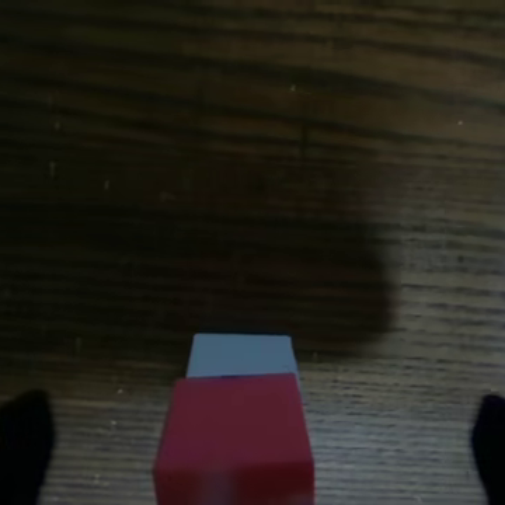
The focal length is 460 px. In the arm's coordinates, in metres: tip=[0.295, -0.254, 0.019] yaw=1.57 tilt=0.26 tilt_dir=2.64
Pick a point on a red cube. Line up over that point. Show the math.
Red cube: at (233, 446)
Where the gripper would land: (257, 421)
Offset right in the picture ≈ -0.006 m
Offset up in the picture ≈ 0.008 m, ignoring height (the point only appears below the landing spot because of the viewpoint)
Picture right, in the arm's axes = (cos(yaw), sin(yaw)) = (cos(1.57), sin(1.57)) = (0.001, 1.000)
Picture up, in the arm's axes = (-sin(yaw), cos(yaw)) = (-1.000, 0.001)
Move = offset right * picture right + offset up * picture up = -0.006 * (0.001, 1.000) + 0.008 * (-1.000, 0.001) = (-0.008, -0.006) m
Target = tip + move = (0.295, -0.254) + (-0.008, -0.006) = (0.287, -0.260) m
Length of the move = sqrt((-0.008)^2 + (-0.006)^2) = 0.010 m
Lined up already (within 0.02 m)? 0.010 < 0.02, so yes
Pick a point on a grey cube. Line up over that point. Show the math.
Grey cube: at (241, 355)
Where the gripper would land: (257, 421)
Offset right in the picture ≈ -0.003 m
Offset up in the picture ≈ 0.007 m
Picture right, in the arm's axes = (cos(yaw), sin(yaw)) = (cos(1.57), sin(1.57)) = (0.001, 1.000)
Picture up, in the arm's axes = (-sin(yaw), cos(yaw)) = (-1.000, 0.001)
Move = offset right * picture right + offset up * picture up = -0.003 * (0.001, 1.000) + 0.007 * (-1.000, 0.001) = (-0.007, -0.003) m
Target = tip + move = (0.295, -0.254) + (-0.007, -0.003) = (0.288, -0.257) m
Length of the move = sqrt((-0.007)^2 + (-0.003)^2) = 0.008 m
Lined up already (within 0.02 m)? 0.008 < 0.02, so yes
